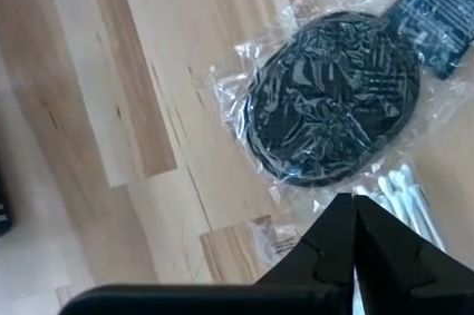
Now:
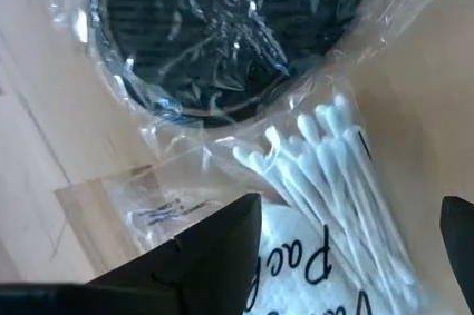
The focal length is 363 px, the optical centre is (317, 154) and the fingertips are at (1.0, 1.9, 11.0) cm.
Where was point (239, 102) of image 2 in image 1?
[339, 169]
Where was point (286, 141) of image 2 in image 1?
[370, 195]
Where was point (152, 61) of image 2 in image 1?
[282, 145]
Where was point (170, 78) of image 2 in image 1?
[293, 155]
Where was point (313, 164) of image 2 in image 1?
[390, 209]
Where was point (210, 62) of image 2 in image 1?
[320, 144]
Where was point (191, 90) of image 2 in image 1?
[307, 162]
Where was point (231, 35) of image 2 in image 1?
[335, 127]
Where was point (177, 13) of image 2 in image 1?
[300, 115]
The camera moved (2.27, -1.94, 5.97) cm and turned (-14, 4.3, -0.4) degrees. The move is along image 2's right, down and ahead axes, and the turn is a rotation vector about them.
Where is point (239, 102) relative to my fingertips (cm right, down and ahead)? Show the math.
Same point in image 1: (339, 169)
Lens distortion: small
Corrected for the turn = (339, 169) rotated by (14, -4.3, 0.4) degrees = (312, 79)
Parallax in x = 312 − 239 = 73 px
Pixels from centre = 312 − 317 = -5 px
Depth = (focal length × move right − pixels from centre × move ahead) ÷ parallax = (363 × 2.27 − (-5) × 5.97) ÷ 73 = (824.01 − (-29.85)) ÷ 73 = 853.86 ÷ 73 = 11.7 cm
Right of the camera = (x − centre x) × depth ÷ focal length = (239 − 317) × 11.7 ÷ 363 = -2.5 cm
Down from the camera = (y − centre y) × depth ÷ focal length = (102 − 154) × 11.7 ÷ 363 = -1.7 cm
Offset = (right, down, depth) − fingertips = (-2.5, -1.7, 11.7) − (1.0, 1.9, 11.0) = (-3.5, -3.6, 0.7) cm
Between the fingers? no
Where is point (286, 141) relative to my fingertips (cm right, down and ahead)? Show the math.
Same point in image 1: (370, 195)
Lens distortion: small
Corrected for the turn = (370, 195) rotated by (14, -4.3, 0.4) degrees = (342, 106)
Parallax in x = 342 − 286 = 56 px
Pixels from centre = 342 − 317 = 25 px
Depth = (focal length × move right − pixels from centre × move ahead) ÷ parallax = (363 × 2.27 − 25 × 5.97) ÷ 56 = (824.01 − 149.25) ÷ 56 = 674.76 ÷ 56 = 12.0 cm
Right of the camera = (x − centre x) × depth ÷ focal length = (286 − 317) × 12.0 ÷ 363 = -1.0 cm
Down from the camera = (y − centre y) × depth ÷ focal length = (141 − 154) × 12.0 ÷ 363 = -0.4 cm
Offset = (right, down, depth) − fingertips = (-1.0, -0.4, 12.0) − (1.0, 1.9, 11.0) = (-2.0, -2.3, 1.0) cm
Between the fingers? no
